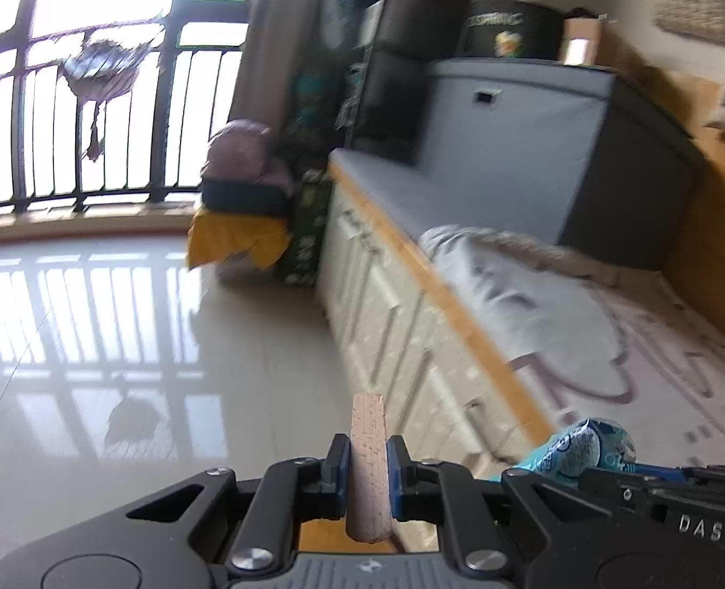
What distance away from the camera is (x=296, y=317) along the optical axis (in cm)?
131.3

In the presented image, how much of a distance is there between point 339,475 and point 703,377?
581mm

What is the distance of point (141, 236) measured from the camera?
1662 mm

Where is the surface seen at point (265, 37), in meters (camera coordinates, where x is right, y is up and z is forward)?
(-0.401, 1.089, 1.366)

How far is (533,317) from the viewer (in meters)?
0.398

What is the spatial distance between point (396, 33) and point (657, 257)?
947mm

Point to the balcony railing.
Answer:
[52, 140]

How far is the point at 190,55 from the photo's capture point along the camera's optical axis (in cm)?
142.7

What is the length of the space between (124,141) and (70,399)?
1.294m

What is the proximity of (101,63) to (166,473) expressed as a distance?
1197 mm

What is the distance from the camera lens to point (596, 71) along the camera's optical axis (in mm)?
483

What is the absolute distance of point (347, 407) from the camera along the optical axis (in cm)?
99.0

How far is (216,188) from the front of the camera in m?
1.207

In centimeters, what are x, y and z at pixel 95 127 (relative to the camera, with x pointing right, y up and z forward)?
(-86.1, 58.3, 99.2)

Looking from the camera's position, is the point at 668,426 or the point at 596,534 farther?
the point at 668,426

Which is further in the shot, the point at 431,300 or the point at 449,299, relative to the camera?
the point at 431,300

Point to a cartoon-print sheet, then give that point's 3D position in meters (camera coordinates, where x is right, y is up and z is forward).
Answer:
[607,336], at (0.299, -0.041, 0.415)

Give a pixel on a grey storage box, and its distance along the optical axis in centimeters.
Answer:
[545, 140], 62.6 centimeters

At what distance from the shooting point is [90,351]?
95.1 centimetres

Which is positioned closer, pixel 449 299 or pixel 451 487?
pixel 451 487
